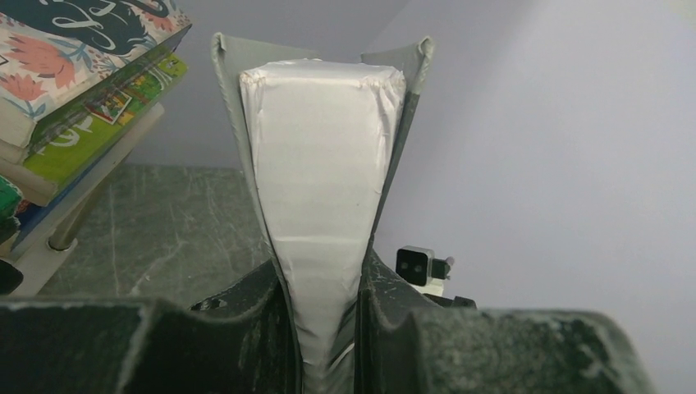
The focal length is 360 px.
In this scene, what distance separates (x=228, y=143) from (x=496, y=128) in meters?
0.602

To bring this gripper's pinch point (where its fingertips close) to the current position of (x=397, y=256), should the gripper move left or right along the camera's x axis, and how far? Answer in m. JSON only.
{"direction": "right", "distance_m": 0.068}

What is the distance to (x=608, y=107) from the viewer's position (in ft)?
1.912

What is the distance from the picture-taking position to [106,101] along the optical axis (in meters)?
0.239

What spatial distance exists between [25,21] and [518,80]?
2.257 ft

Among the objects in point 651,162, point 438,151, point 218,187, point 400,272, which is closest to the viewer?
point 400,272

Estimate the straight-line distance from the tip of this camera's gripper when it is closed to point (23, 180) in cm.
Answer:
17.0

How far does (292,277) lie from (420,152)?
2.283 ft

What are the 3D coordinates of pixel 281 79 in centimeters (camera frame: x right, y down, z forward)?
(-1.4, -2.5, 7.3)

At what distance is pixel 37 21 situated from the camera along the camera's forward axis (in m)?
0.185

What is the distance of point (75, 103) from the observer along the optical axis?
0.187 m

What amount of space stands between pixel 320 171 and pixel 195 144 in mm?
806

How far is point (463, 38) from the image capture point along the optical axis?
0.704 meters

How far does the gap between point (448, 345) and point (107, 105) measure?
28.6cm

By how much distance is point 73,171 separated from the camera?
209 millimetres

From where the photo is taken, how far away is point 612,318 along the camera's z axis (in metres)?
0.590

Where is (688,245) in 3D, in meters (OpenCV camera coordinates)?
(0.523, 0.070, 0.538)

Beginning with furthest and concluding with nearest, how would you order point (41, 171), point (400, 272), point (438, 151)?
1. point (438, 151)
2. point (400, 272)
3. point (41, 171)

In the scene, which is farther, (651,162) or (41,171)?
(651,162)

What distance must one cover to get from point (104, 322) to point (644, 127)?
2.414 ft

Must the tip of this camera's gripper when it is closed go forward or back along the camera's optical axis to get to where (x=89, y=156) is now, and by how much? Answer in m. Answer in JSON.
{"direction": "forward", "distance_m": 0.070}

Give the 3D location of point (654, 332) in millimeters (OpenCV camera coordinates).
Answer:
(494, 215, 563)

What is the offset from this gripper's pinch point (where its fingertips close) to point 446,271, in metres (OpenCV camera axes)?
(0.126, 0.069, 0.275)

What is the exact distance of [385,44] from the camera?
79.7 centimetres

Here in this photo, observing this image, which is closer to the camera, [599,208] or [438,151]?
[599,208]

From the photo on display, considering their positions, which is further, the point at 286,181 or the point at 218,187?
the point at 218,187

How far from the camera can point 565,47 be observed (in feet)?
2.008
